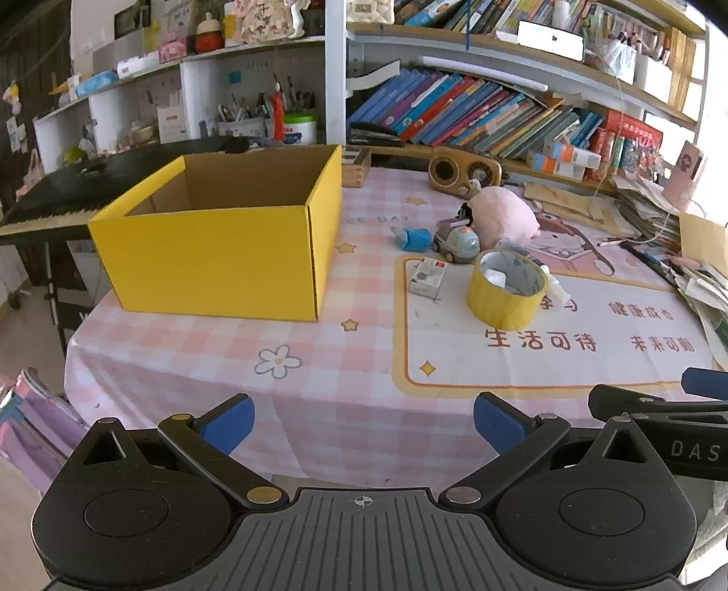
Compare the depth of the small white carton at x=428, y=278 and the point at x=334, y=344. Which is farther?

The small white carton at x=428, y=278.

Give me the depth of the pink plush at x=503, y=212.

386 mm.

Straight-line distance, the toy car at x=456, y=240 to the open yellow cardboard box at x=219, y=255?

269 mm.

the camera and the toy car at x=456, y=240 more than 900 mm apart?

No.

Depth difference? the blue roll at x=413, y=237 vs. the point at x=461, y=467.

114 mm.

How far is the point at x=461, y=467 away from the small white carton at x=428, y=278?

198 mm.

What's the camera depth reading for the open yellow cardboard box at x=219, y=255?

273 mm.

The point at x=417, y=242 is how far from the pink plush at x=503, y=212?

117 mm.

